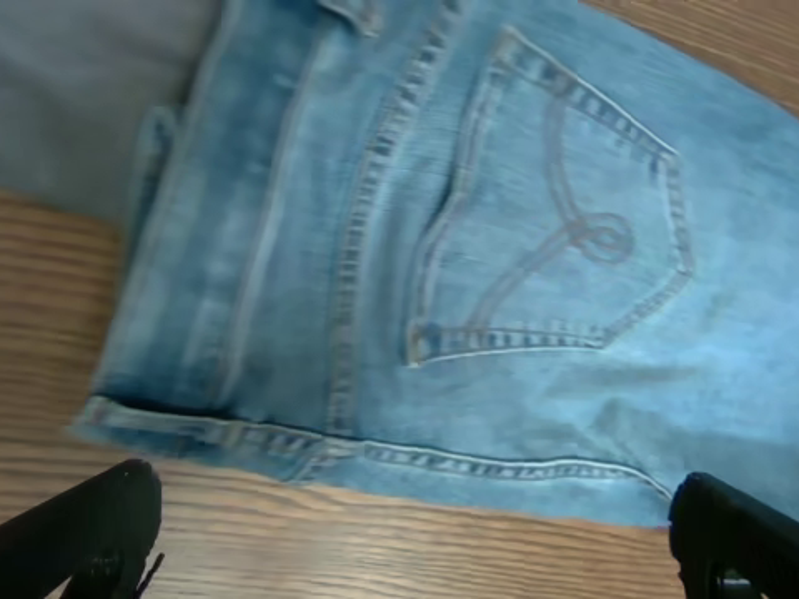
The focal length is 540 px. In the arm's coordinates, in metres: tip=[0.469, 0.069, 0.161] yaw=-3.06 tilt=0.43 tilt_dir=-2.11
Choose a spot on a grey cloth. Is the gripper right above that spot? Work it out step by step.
Grey cloth: pixel (19, 100)
Spot straight below the gripper: (330, 335)
Gap right in the picture ≈ -0.117 m
Gap up in the picture ≈ 0.096 m
Picture right, in the arm's axes = (cos(yaw), sin(yaw)) = (cos(-3.06), sin(-3.06)) = (-0.997, -0.082)
Picture up, in the arm's axes = (-sin(yaw), cos(yaw)) = (0.082, -0.997)
Move = gap right · picture right + gap up · picture up = -0.117 · (-0.997, -0.082) + 0.096 · (0.082, -0.997) = (0.125, -0.086) m
New position = tip + move = (0.469, 0.069) + (0.125, -0.086) = (0.594, -0.017) m
Length of the move = √(0.125² + (-0.086)²) = 0.152 m
Lined up (within 0.02 m)? 0.152 ≥ 0.02, so no
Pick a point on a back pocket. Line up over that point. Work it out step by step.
Back pocket: pixel (551, 233)
Spot straight below the gripper: (330, 335)
Gap right in the picture ≈ 0.114 m
Gap up in the picture ≈ 0.049 m
Picture right, in the arm's axes = (cos(yaw), sin(yaw)) = (cos(-3.06), sin(-3.06)) = (-0.997, -0.082)
Picture up, in the arm's axes = (-sin(yaw), cos(yaw)) = (0.082, -0.997)
Move = gap right · picture right + gap up · picture up = 0.114 · (-0.997, -0.082) + 0.049 · (0.082, -0.997) = (-0.110, -0.058) m
New position = tip + move = (0.469, 0.069) + (-0.110, -0.058) = (0.359, 0.011) m
Length of the move = √((-0.110)² + (-0.058)²) = 0.124 m
Already lined up (within 0.02 m)? 0.124 ≥ 0.02, so no
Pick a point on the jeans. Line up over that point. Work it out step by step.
Jeans: pixel (585, 333)
Spot straight below the gripper: (330, 335)
Gap right in the picture ≈ 0.137 m
Gap up in the picture ≈ -0.005 m
Picture right, in the arm's axes = (cos(yaw), sin(yaw)) = (cos(-3.06), sin(-3.06)) = (-0.997, -0.082)
Picture up, in the arm's axes = (-sin(yaw), cos(yaw)) = (0.082, -0.997)
Move = gap right · picture right + gap up · picture up = 0.137 · (-0.997, -0.082) + (-0.005) · (0.082, -0.997) = (-0.137, -0.006) m
New position = tip + move = (0.469, 0.069) + (-0.137, -0.006) = (0.332, 0.063) m
Length of the move = √((-0.137)² + (-0.006)²) = 0.137 m
Already lined up (within 0.02 m)? 0.137 ≥ 0.02, so no
